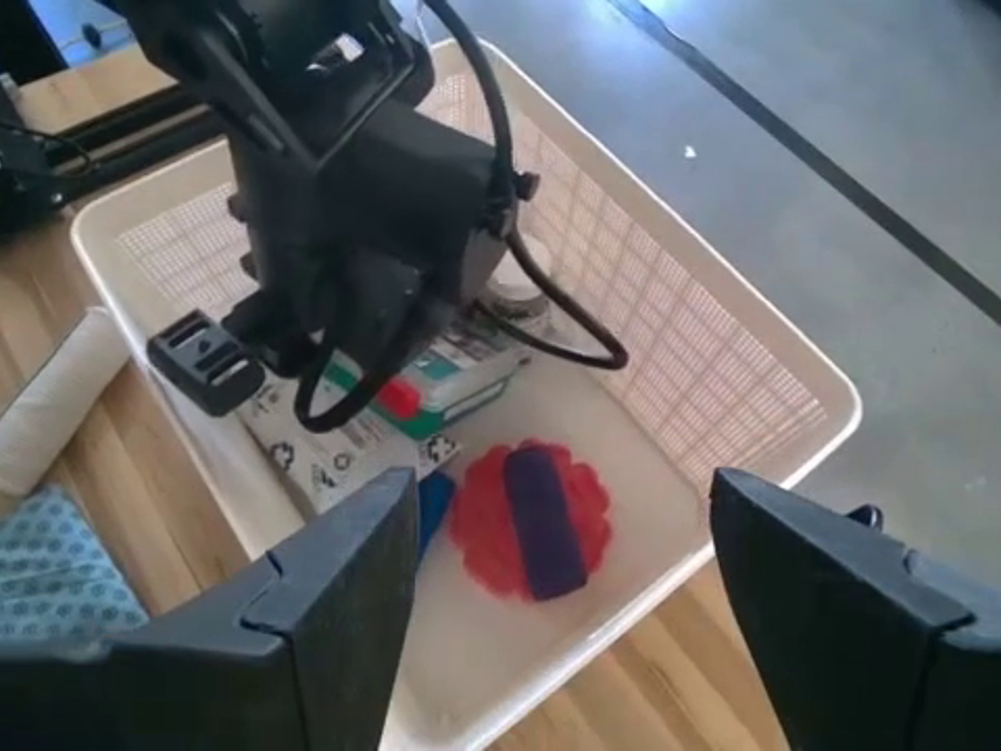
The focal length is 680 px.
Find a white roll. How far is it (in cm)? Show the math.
Location: (19, 449)
Opposite edges: (26, 384), (79, 424)
Apparent size = sqrt((79 - 26)^2 + (424 - 384)^2) = 66 px
Actual size: about 5.0 cm
Depth = focal length * actual size / apparent size = 680 * 5.0 / 66 = 51.5 cm
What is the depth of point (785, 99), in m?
2.069
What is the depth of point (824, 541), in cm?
7.8
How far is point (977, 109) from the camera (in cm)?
207.9
